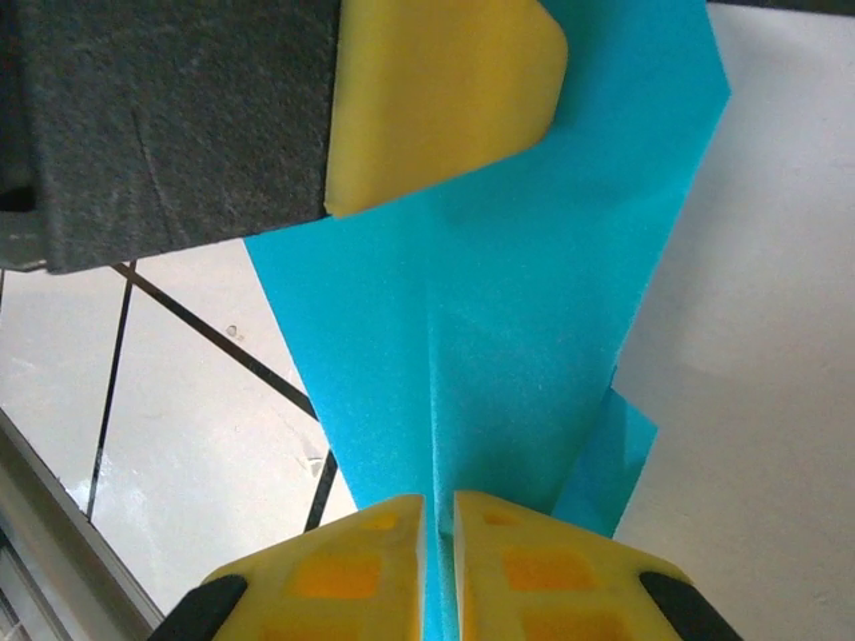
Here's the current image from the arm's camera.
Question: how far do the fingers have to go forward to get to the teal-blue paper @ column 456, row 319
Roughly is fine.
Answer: Still 2 centimeters.

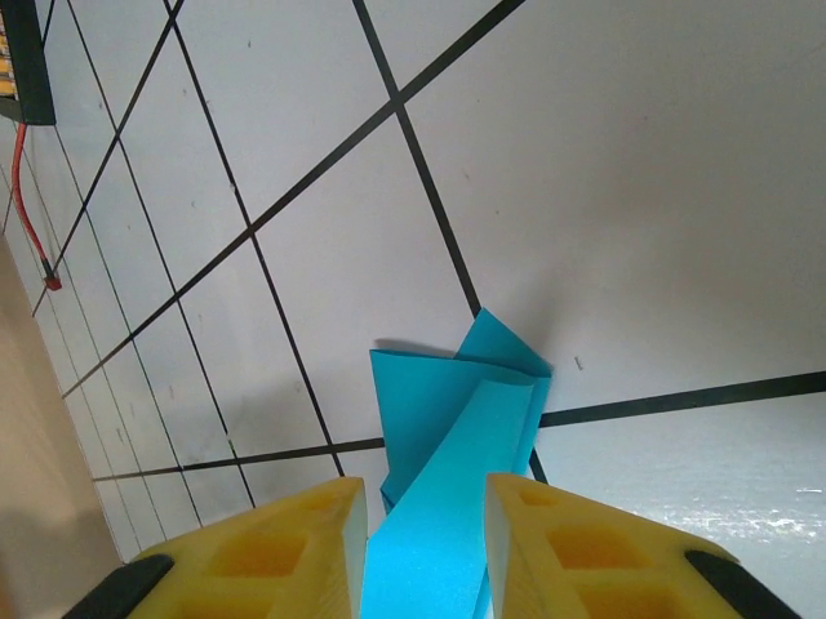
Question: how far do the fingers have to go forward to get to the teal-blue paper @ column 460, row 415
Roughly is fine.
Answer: Still 6 centimeters.

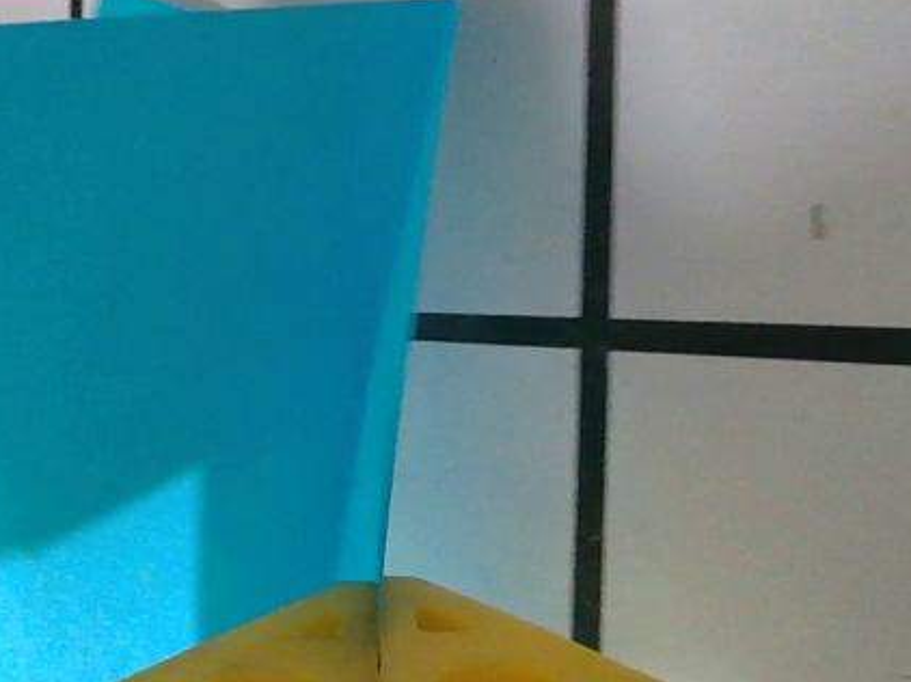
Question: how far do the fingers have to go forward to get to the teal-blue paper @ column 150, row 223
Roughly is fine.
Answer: Still 4 centimeters.

